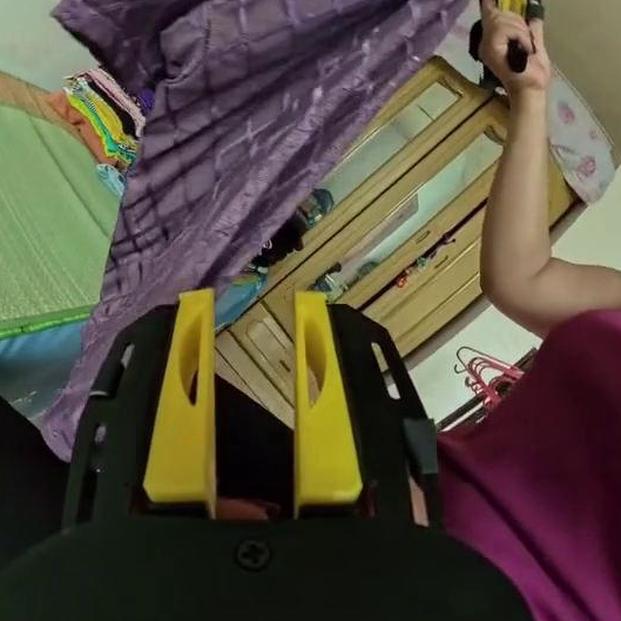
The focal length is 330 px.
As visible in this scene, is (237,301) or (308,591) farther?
(237,301)

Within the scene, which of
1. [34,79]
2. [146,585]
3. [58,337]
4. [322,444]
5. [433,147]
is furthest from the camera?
[433,147]

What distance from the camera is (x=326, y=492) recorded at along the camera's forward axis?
0.212 ft

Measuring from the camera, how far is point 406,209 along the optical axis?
8.205ft

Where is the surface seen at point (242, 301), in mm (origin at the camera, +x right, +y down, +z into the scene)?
(-415, -58, 1999)

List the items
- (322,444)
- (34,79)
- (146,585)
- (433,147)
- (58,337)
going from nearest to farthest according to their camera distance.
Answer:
1. (146,585)
2. (322,444)
3. (58,337)
4. (34,79)
5. (433,147)

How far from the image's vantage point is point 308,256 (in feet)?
8.208

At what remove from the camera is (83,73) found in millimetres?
1025

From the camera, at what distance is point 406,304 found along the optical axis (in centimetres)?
263.0

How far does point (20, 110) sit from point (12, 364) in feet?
3.464

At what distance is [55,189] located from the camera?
75.0 centimetres

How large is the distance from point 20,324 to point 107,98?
121.0cm

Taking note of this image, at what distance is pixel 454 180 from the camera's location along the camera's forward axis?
2.449 metres

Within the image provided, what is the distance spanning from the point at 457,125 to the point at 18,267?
2864mm

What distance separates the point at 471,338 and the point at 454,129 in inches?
64.81

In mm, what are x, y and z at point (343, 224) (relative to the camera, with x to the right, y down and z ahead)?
(262, -650, 2486)

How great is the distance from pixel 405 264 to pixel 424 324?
533 mm

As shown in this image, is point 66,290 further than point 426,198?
No

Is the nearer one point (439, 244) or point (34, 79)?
point (34, 79)

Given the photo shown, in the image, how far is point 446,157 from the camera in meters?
2.359

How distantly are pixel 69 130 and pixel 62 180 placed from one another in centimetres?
48.7

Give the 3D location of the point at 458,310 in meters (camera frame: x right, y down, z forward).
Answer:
(1.240, 0.003, 2.650)

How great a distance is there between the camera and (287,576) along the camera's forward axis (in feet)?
0.146
